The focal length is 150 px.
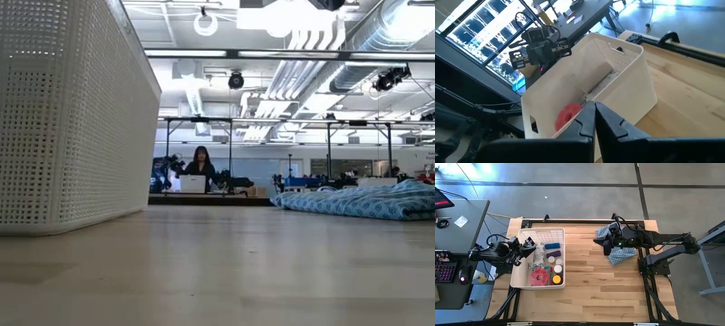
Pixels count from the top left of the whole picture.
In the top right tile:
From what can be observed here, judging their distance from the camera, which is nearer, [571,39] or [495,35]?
[571,39]

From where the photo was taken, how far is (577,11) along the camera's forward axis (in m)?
1.12

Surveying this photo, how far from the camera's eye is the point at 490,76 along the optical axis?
116.43 inches

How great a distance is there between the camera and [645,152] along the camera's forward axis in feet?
0.12

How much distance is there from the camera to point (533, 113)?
0.52 m

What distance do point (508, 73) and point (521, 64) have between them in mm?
3372

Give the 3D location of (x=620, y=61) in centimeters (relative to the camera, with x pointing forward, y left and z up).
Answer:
(50.1, -12.8, 6.8)

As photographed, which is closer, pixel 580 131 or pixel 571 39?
pixel 580 131

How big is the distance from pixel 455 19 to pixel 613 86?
365.9 cm

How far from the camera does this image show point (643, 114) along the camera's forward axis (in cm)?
45.7

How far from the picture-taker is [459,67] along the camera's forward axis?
2.35 metres

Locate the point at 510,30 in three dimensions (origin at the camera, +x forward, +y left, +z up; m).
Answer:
(3.184, 1.585, 1.121)

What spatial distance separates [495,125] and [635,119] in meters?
0.56

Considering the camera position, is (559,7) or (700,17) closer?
(700,17)

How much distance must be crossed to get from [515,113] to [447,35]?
3346mm

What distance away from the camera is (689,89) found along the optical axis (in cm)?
43.6

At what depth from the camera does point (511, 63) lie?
1.441 feet

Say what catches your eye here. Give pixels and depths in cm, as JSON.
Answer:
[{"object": "red disc", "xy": [569, 113], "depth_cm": 54.4}]
